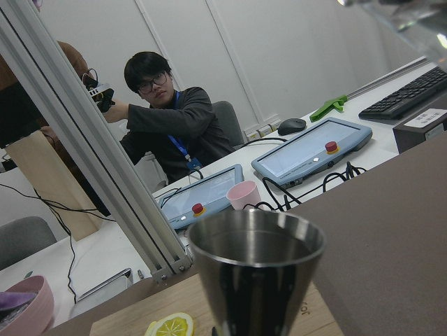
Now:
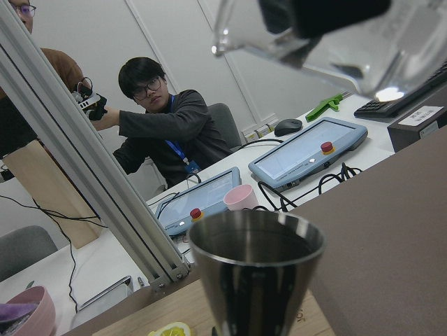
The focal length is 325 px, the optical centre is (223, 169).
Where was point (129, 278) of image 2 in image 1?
[129, 270]
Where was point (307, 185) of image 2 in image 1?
[311, 183]
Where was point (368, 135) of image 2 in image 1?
[373, 136]
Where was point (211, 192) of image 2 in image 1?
[213, 188]
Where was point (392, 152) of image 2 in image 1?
[397, 153]
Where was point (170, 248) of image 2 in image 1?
[173, 240]
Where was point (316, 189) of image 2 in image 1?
[320, 187]
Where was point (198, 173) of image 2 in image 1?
[200, 170]
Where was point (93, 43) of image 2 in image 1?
[98, 37]
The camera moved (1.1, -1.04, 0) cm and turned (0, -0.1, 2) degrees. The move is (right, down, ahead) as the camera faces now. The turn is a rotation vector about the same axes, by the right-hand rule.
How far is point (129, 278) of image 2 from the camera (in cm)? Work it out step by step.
In image 1: (129, 270)
Lens distortion: small
Without the rotation = (129, 270) rotated by (0, 0.1, -2) degrees = (133, 273)
Parallax in y = 273 - 278 = -5 px, too small to triangulate
Depth: about 78.8 cm
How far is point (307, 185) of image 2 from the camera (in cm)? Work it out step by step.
In image 1: (311, 183)
Lens distortion: small
Without the rotation = (311, 183) rotated by (0, 0.1, -2) degrees = (312, 180)
Parallax in x = 312 - 307 = 5 px, too small to triangulate
Depth: about 79.1 cm
